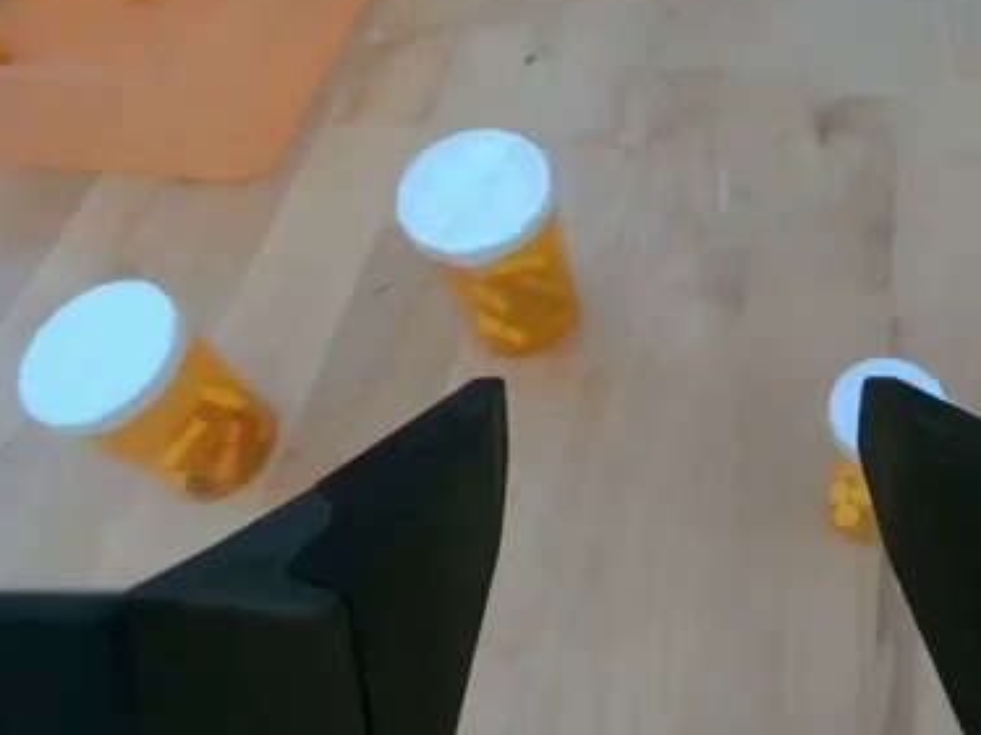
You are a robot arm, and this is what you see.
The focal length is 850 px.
How far back from the lens is the medicine bottle at (x=124, y=383)?
A. 14 cm
B. 9 cm
C. 22 cm
C
Hey, how wide's the medicine bottle at (x=124, y=383)?
A. 4 cm
B. 2 cm
A
The medicine bottle at (x=124, y=383) — real length?
A. 7 cm
B. 27 cm
C. 14 cm
A
